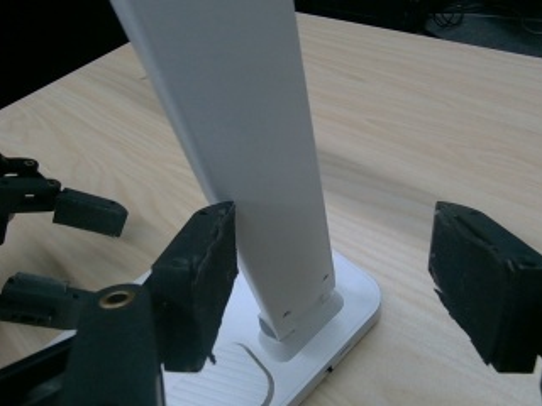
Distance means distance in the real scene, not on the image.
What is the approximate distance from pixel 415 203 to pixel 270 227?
166 mm

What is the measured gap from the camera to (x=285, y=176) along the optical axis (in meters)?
0.104

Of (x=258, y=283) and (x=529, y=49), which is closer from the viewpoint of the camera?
(x=258, y=283)

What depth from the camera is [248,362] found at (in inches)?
7.17

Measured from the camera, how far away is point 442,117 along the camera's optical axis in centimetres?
30.8

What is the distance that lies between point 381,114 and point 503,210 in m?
0.137

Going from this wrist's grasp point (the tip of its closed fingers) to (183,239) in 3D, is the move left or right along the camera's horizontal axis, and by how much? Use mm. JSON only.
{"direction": "left", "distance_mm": 36}

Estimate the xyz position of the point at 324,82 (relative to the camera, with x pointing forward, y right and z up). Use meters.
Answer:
(0.376, 0.056, 0.125)

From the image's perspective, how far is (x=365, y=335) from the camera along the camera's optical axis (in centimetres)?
19.7

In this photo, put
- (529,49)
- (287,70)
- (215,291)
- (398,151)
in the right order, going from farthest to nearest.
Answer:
(529,49), (398,151), (287,70), (215,291)

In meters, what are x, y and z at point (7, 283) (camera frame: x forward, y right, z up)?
(0.174, -0.118, -0.036)

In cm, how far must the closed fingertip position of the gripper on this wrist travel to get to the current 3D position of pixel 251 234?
2.4

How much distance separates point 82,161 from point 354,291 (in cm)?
28.3

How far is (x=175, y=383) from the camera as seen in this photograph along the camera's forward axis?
7.21 inches

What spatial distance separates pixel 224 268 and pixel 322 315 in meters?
0.115

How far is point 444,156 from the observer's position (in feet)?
0.905

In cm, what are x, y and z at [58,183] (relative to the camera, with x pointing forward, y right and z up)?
(23.7, -13.1, 1.2)

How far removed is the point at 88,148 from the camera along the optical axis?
366 mm

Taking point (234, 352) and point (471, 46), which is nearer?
point (234, 352)

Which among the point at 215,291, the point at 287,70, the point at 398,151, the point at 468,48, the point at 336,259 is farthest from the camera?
the point at 468,48

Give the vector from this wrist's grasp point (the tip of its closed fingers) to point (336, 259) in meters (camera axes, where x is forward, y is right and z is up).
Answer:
(0.102, 0.020, -0.025)

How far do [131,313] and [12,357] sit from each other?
224mm

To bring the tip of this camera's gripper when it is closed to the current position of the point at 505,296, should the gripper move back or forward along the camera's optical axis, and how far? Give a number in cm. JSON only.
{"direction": "back", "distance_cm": 4.7}

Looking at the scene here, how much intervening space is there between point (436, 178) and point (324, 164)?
0.281 ft

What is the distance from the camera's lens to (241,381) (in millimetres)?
177

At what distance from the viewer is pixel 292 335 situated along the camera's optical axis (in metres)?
0.176

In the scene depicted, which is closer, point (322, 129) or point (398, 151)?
point (398, 151)
